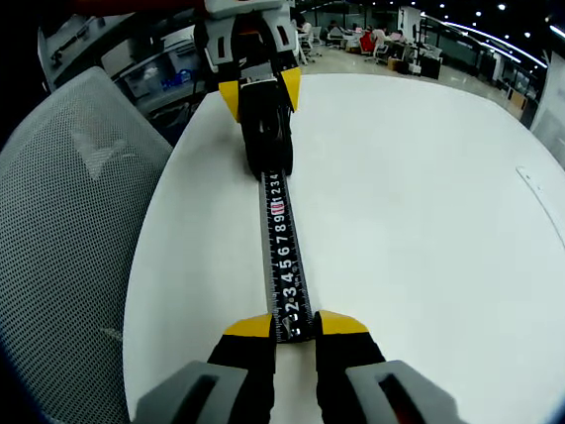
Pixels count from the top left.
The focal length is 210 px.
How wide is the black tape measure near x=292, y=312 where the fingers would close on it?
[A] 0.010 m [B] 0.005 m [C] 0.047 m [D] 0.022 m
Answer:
D
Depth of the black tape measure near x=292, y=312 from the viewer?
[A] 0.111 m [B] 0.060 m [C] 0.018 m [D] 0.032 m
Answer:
A
